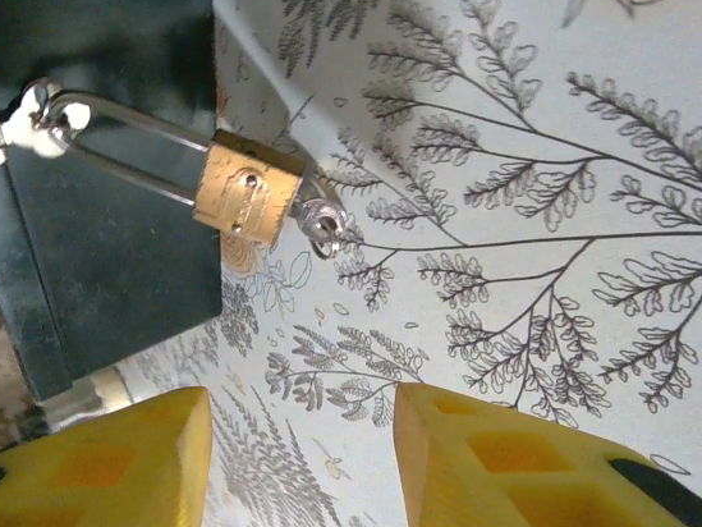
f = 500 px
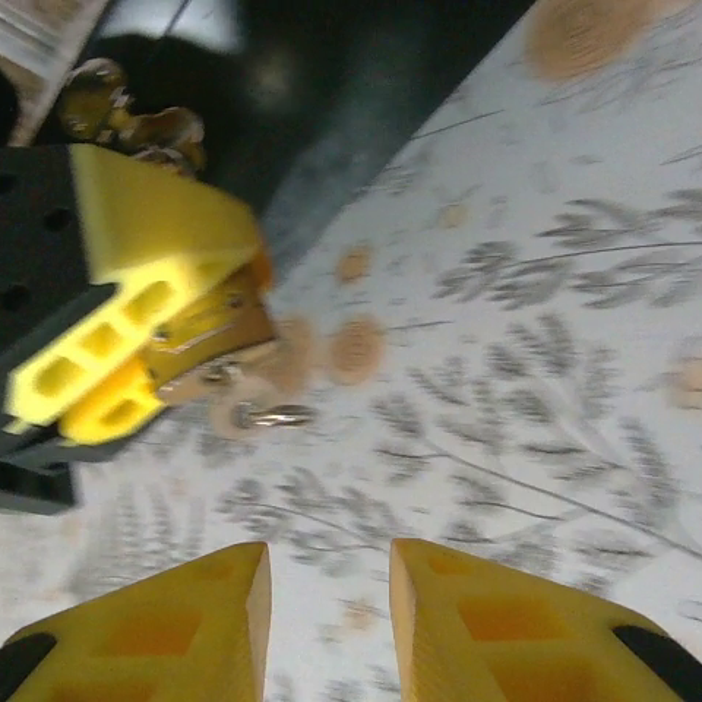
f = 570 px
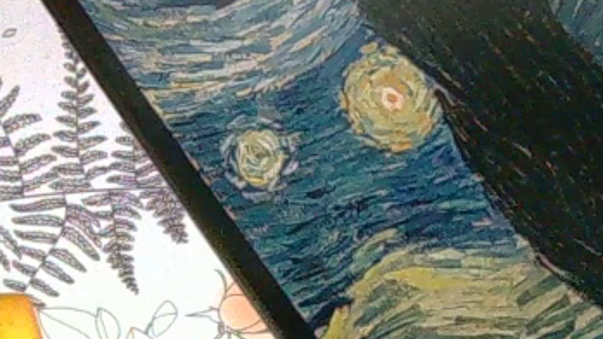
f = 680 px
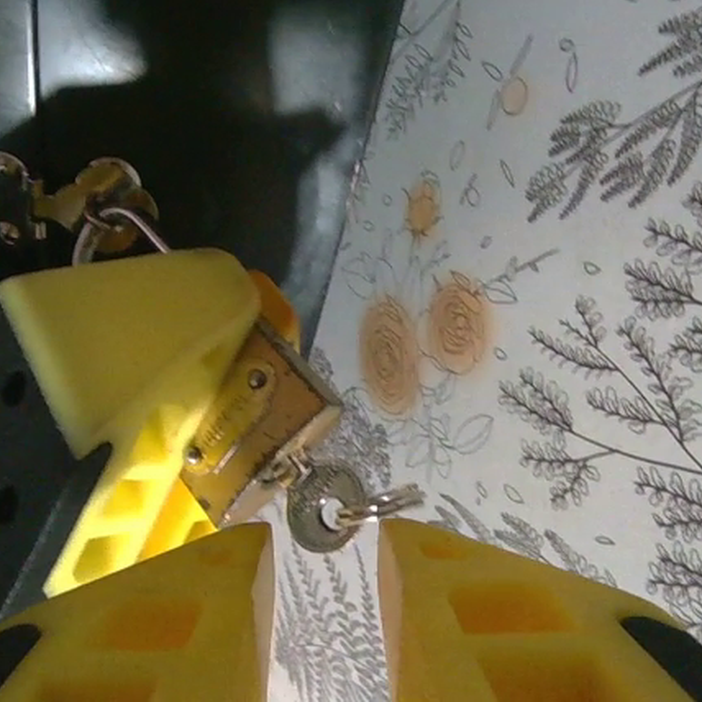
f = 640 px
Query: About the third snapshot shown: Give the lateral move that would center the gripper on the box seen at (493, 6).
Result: Best guess: 0.7 inches right.
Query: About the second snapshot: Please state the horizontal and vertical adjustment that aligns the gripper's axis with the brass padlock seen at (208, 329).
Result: Needs 1.0 inches left and 1.0 inches up to point at the brass padlock seen at (208, 329).
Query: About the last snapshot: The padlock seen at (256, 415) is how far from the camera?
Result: Around 4.2 inches.
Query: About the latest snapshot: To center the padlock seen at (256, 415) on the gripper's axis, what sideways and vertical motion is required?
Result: Move 0.4 inches left and 0.4 inches up to align with the padlock seen at (256, 415).
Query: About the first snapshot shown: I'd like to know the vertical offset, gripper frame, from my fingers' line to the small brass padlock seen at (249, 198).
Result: Looks like 0.8 inches up.
